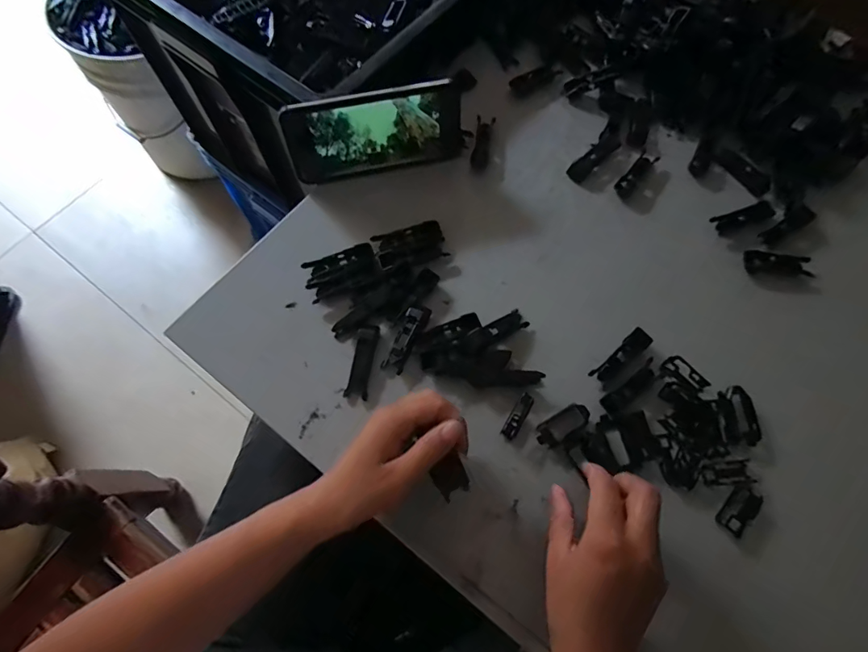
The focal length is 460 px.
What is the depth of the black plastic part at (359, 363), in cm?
40.1
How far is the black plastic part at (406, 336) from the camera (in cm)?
40.9
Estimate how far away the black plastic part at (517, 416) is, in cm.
38.9
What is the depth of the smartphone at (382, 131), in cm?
44.3
